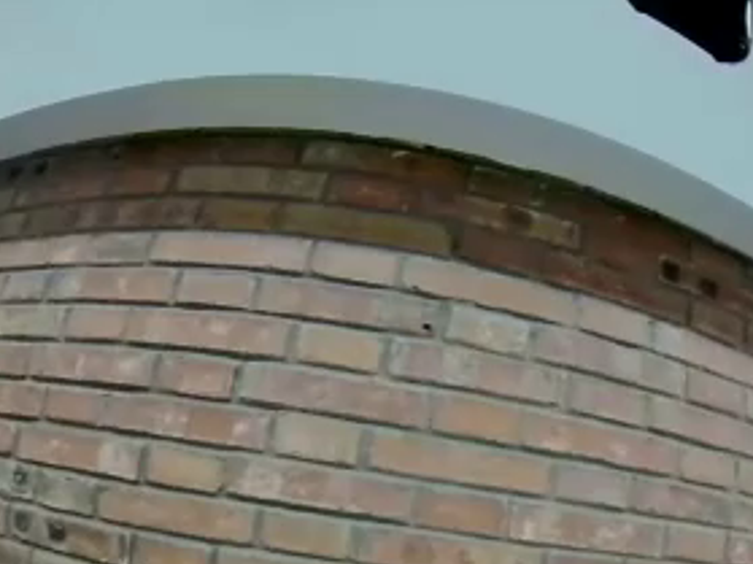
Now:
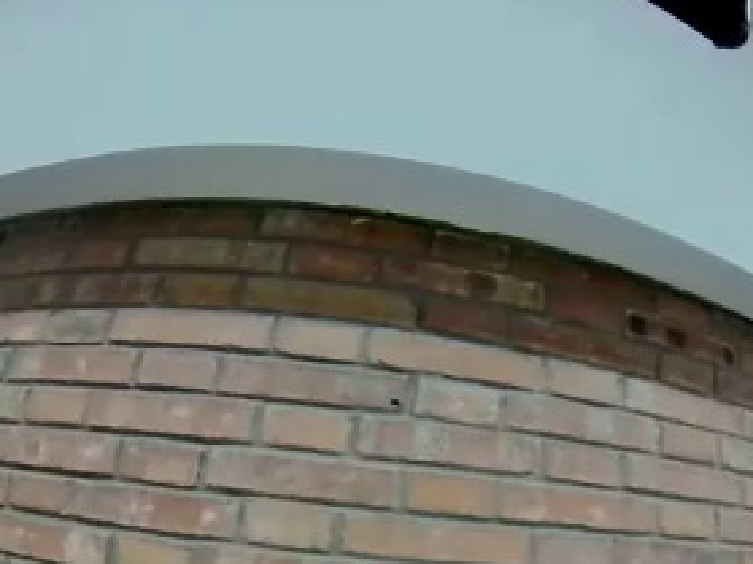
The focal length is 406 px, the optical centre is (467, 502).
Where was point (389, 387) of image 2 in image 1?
[422, 312]
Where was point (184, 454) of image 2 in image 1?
[220, 368]
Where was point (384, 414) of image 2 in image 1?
[416, 338]
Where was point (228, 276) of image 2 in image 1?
[268, 202]
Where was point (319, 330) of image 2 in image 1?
[356, 255]
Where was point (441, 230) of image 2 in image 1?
[479, 166]
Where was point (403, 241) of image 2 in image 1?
[442, 174]
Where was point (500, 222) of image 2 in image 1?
[539, 159]
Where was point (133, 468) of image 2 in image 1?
[170, 381]
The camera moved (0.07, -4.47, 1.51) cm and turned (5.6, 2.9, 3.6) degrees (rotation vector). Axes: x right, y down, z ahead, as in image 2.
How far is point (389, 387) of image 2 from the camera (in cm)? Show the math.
Same point in image 1: (422, 312)
Lens distortion: too large to triangulate
Estimated depth ~ 47.9 cm
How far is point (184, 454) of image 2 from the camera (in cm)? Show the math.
Same point in image 1: (220, 368)
Lens distortion: too large to triangulate
Estimated depth ~ 42.4 cm
